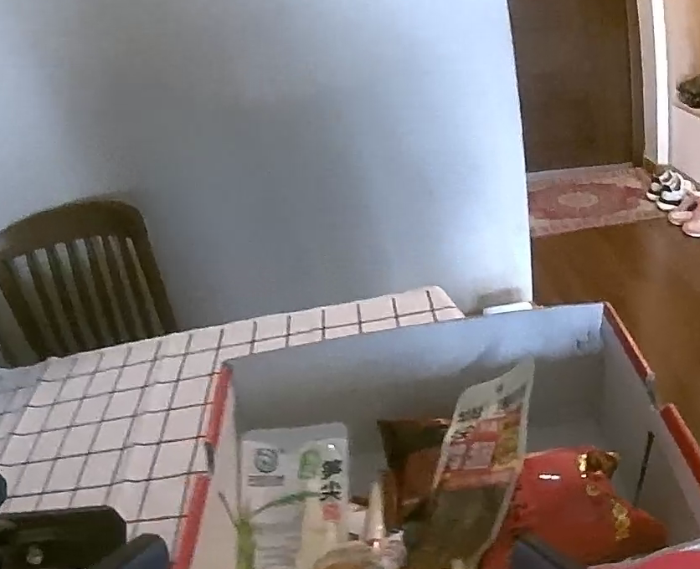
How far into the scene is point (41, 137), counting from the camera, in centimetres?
About 119.0 cm.
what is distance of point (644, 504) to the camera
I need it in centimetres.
About 34.8 cm.
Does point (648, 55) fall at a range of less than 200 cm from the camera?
No.
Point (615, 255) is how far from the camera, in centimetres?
About 221.6 cm.
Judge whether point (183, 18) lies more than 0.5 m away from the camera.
Yes.
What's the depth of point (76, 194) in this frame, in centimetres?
About 125.7 cm.
